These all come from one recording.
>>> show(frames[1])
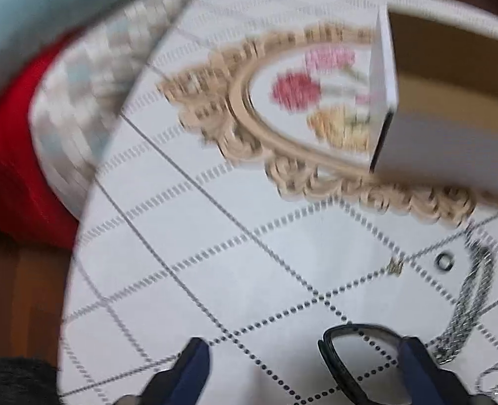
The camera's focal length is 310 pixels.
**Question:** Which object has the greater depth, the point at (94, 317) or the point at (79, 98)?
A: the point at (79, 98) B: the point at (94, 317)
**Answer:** A

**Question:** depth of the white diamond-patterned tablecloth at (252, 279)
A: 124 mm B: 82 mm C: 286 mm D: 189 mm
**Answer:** D

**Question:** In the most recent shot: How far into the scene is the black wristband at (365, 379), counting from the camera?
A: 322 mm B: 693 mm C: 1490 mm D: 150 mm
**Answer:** D

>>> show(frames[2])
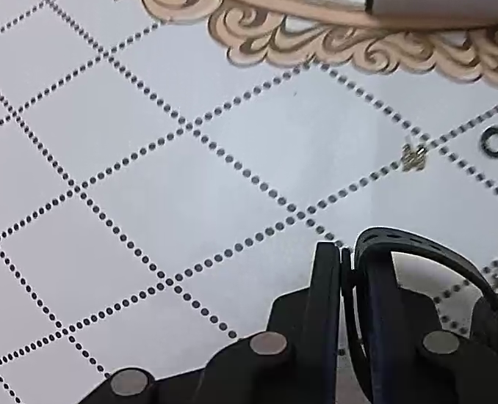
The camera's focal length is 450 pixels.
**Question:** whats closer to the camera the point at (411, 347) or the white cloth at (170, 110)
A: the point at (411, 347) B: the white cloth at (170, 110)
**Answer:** A

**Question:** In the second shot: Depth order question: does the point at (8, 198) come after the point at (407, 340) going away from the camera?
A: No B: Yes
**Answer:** B

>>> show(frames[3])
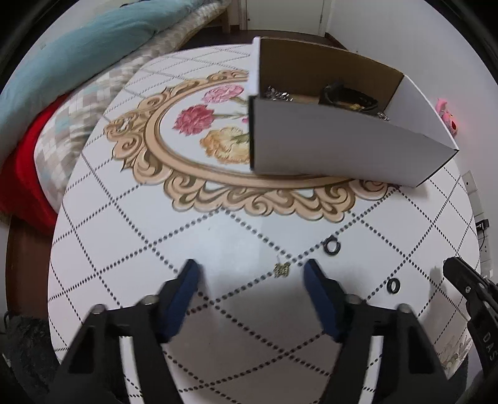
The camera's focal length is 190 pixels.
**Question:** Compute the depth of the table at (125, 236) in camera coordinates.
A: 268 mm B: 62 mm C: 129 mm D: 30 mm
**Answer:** C

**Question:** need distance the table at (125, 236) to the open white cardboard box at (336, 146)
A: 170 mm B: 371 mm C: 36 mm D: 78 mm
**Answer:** A

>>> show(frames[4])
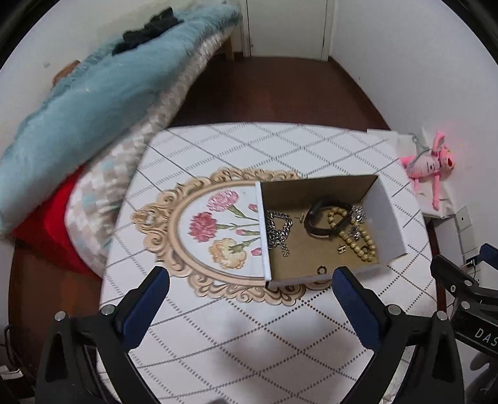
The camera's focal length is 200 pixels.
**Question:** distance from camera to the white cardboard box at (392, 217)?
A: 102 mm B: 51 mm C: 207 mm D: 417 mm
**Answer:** C

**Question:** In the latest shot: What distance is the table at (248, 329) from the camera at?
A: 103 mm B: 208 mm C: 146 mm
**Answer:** B

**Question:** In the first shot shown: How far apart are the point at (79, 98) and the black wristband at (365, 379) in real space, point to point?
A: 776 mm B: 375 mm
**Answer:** B

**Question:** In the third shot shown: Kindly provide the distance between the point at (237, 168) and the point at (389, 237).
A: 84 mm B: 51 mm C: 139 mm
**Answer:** C

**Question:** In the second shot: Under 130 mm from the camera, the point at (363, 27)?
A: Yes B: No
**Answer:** B

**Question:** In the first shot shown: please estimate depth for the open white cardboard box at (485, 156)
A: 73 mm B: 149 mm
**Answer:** B

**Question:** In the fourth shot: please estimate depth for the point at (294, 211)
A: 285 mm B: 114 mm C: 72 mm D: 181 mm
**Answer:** A

